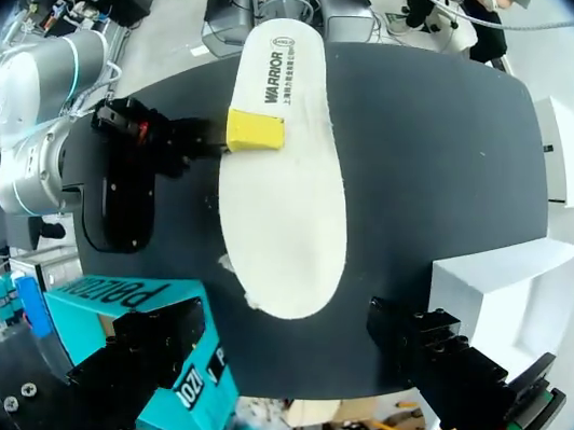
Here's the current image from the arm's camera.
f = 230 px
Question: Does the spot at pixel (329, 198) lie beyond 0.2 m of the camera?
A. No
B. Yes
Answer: A.

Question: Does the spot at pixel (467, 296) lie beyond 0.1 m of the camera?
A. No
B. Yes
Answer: B.

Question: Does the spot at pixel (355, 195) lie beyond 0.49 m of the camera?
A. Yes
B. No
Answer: B.

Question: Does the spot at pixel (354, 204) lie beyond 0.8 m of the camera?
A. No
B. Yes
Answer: A.

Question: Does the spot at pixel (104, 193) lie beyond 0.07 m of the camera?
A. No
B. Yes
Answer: B.

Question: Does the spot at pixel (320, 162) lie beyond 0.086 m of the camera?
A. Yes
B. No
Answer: A.

